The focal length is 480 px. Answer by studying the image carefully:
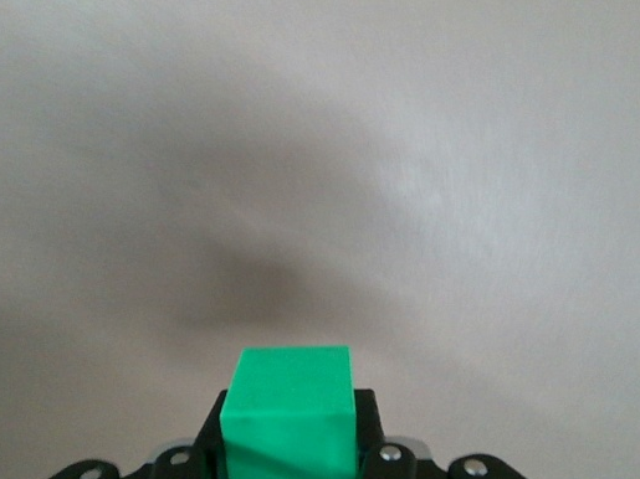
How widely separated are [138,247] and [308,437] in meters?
0.155

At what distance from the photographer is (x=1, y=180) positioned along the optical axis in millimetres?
237

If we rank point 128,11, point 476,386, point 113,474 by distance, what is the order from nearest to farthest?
point 113,474 → point 128,11 → point 476,386

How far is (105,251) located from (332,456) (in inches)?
6.69

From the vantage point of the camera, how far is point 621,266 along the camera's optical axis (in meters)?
0.228

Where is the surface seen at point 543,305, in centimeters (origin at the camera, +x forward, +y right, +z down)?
(23.4, 11.0, 3.3)

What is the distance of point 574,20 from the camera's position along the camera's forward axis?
0.212 metres

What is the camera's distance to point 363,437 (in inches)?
5.01

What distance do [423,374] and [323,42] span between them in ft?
0.551

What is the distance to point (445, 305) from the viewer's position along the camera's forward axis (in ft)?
0.775

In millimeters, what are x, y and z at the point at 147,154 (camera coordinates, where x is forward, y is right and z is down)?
(232, -83, -41)

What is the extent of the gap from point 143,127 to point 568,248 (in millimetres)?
212

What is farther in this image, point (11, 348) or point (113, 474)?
point (11, 348)

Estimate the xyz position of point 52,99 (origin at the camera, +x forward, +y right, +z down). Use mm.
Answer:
(230, -127, -67)

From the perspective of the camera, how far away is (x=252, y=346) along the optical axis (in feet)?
0.803

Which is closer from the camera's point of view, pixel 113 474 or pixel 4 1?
pixel 113 474

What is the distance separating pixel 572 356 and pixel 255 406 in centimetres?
18.3

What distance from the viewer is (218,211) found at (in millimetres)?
235

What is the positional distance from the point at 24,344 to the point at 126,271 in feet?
0.227

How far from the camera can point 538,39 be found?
0.214m

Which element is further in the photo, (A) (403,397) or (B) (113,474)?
(A) (403,397)

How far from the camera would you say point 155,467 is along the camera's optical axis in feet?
0.374

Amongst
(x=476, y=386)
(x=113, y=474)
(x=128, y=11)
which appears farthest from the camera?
(x=476, y=386)
